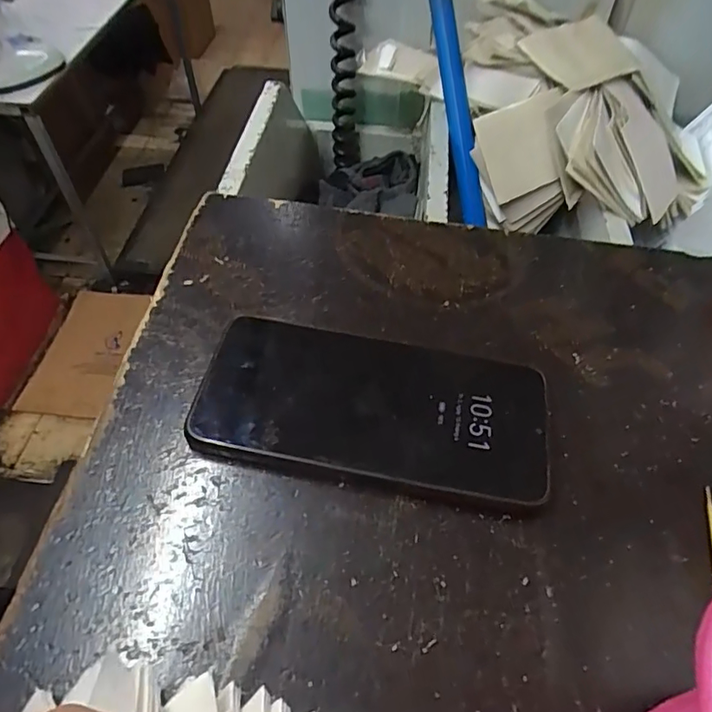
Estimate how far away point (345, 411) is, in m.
0.25
